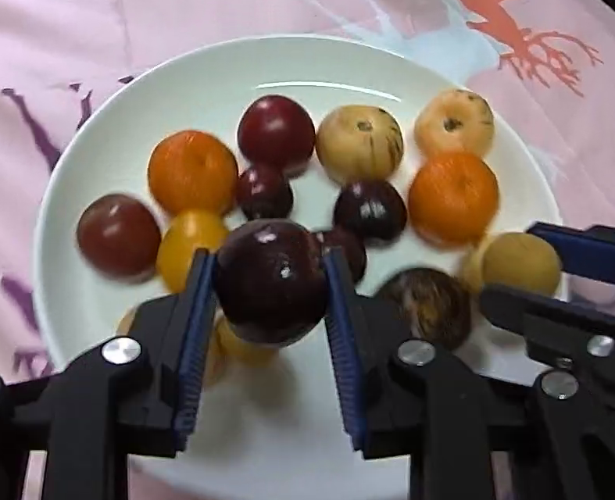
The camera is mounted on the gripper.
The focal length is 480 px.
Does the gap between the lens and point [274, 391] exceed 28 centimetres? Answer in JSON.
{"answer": false}
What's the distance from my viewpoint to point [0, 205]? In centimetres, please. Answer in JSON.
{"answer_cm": 23.4}
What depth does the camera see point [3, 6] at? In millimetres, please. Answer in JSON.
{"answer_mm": 310}
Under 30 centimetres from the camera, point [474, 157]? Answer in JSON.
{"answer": true}
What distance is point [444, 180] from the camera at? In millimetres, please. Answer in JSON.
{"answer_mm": 216}
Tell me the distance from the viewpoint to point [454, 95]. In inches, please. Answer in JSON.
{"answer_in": 9.5}
